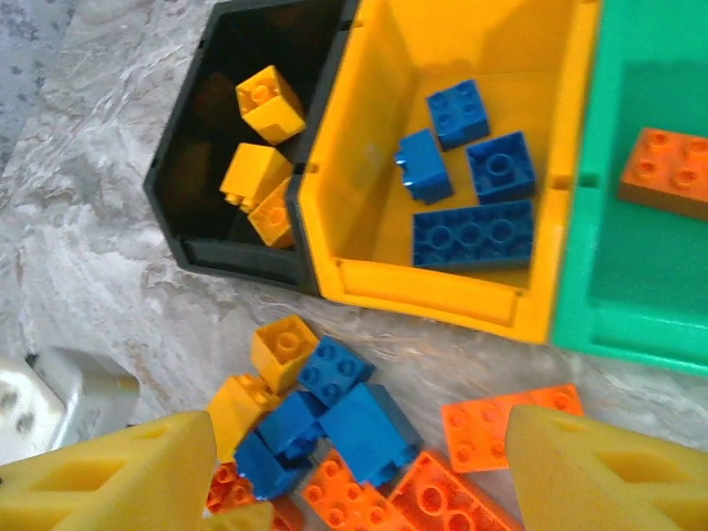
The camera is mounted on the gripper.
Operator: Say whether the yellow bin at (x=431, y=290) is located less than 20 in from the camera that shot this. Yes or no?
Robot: Yes
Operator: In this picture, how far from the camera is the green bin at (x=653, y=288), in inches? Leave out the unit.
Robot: 8.1
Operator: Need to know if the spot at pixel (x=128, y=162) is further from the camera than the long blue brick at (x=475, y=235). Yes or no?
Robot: Yes
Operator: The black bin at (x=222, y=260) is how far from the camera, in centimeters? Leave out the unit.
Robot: 28.2
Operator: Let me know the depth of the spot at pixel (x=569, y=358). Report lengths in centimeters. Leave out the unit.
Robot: 21.6
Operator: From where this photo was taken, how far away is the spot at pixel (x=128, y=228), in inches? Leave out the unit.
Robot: 15.2
